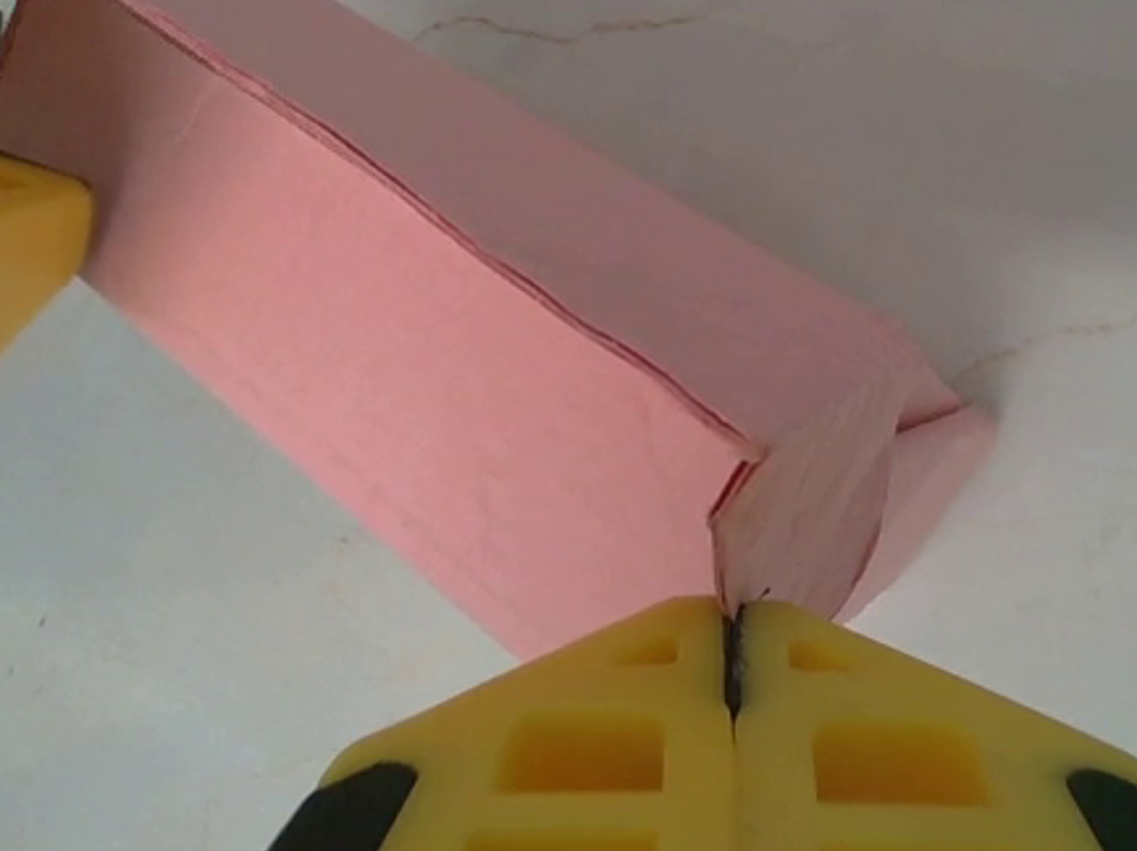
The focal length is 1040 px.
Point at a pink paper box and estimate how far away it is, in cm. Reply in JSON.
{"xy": [586, 405], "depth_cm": 11.1}
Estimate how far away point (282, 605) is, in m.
0.252
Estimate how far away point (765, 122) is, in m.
0.228
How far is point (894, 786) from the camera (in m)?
0.072
